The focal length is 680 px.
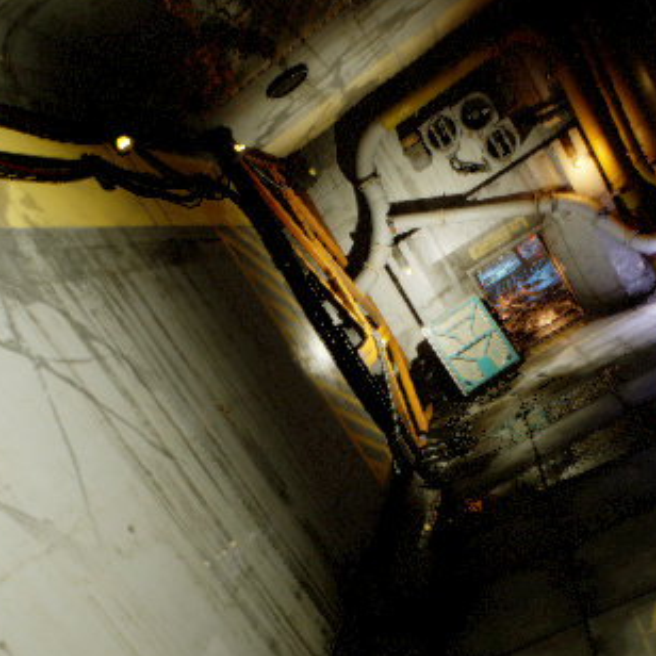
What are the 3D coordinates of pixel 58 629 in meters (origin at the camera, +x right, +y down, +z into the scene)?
(-1.49, 1.68, 3.65)

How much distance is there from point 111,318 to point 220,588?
8.31 feet

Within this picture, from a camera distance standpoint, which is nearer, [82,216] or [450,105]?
[82,216]

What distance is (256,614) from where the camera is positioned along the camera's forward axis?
5.29 metres

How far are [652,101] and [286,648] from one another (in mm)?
14217

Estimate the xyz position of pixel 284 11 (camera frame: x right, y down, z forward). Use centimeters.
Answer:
(-51, -405, 1017)

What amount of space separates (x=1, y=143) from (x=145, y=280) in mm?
1622

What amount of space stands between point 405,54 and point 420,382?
7314mm

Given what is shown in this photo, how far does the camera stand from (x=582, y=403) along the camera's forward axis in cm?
1128

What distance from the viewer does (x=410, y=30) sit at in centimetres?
1434

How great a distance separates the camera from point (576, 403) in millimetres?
11480

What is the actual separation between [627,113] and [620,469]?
10.0 meters

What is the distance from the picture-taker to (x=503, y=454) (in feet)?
36.7

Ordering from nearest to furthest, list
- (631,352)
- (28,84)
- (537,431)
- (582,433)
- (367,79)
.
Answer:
1. (28,84)
2. (582,433)
3. (537,431)
4. (631,352)
5. (367,79)

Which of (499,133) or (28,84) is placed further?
(499,133)

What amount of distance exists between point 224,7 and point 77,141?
2.73 meters

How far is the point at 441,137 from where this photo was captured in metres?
16.5

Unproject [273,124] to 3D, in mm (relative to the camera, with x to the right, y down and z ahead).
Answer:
(-981, -3792, 14526)

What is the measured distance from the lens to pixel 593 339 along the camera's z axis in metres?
14.8

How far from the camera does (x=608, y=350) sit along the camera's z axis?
43.9 ft

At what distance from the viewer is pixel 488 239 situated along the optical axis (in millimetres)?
16966

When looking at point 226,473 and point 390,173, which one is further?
point 390,173

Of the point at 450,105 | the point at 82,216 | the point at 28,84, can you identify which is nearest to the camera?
the point at 82,216
